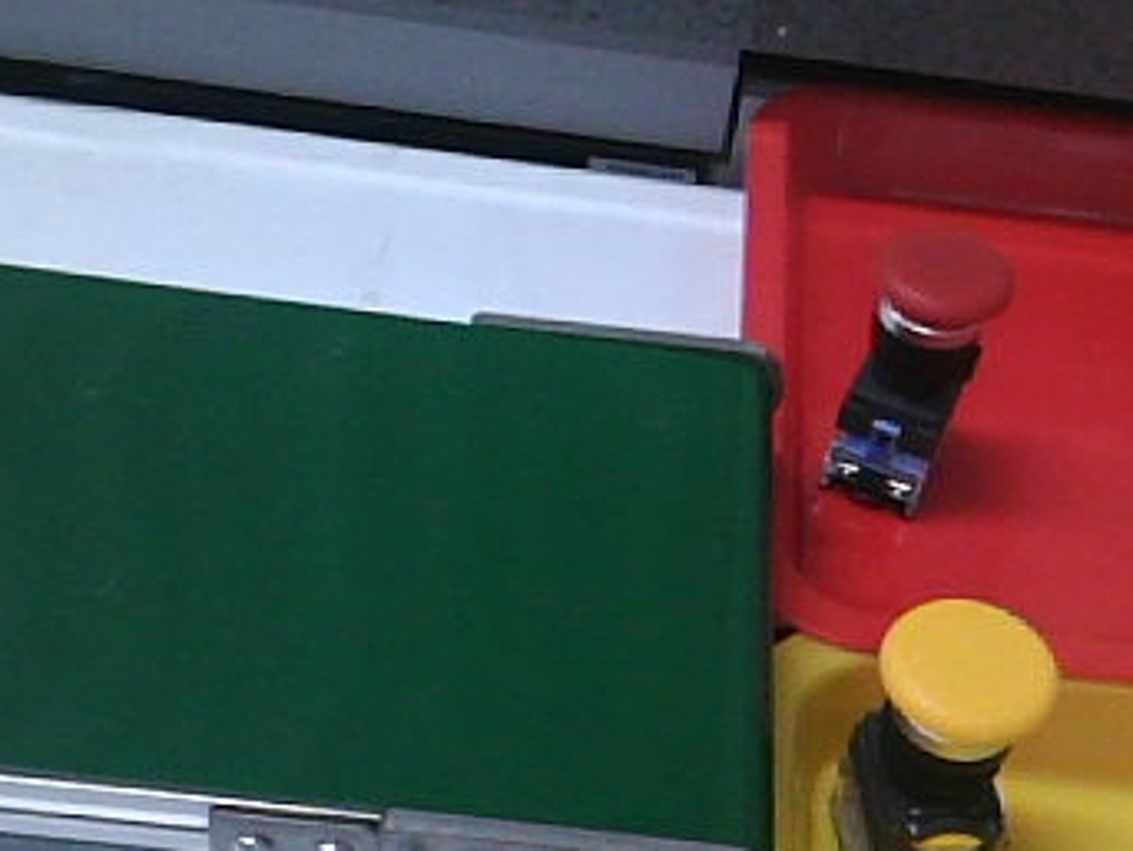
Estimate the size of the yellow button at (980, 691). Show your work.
Real size: about 3.5 cm
Edge pixels: (925, 608), (1013, 740)
Size in the image = sqrt((1013 - 925)^2 + (740 - 608)^2) = 159 px
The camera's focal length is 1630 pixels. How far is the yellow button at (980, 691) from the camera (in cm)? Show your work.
Depth = focal length * real size / size in the image = 1630 * 3.5 / 159 = 35.9 cm
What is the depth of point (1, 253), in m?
0.52
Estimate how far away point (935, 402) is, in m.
0.45
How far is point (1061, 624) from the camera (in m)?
0.46
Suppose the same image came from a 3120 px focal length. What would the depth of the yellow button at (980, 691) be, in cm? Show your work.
Depth = focal length * real size / size in the image = 3120 * 3.5 / 159 = 68.7 cm
